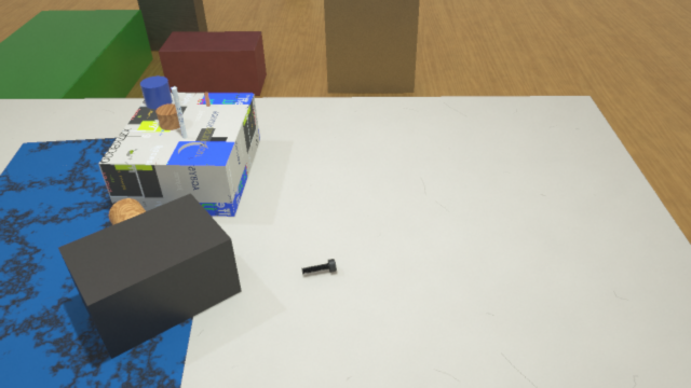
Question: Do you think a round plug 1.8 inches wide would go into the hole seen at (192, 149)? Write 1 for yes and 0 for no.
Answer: 0

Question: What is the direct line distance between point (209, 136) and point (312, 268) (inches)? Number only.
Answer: 6.9

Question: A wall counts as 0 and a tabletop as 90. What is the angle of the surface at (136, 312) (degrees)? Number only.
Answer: 0

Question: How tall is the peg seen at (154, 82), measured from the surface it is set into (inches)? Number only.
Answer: 1.0

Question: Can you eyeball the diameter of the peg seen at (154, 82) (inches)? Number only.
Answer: 1.1

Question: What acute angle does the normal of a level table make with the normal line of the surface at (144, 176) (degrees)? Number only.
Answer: 90

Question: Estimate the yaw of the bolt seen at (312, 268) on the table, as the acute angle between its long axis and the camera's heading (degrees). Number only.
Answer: 77

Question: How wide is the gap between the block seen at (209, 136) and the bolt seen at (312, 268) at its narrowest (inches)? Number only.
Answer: 4.1

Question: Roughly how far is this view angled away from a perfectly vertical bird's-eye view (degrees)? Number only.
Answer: 52

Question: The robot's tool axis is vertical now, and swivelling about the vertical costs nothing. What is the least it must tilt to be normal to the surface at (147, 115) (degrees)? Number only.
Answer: 0

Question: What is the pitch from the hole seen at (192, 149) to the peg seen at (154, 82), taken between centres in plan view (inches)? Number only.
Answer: 4.3

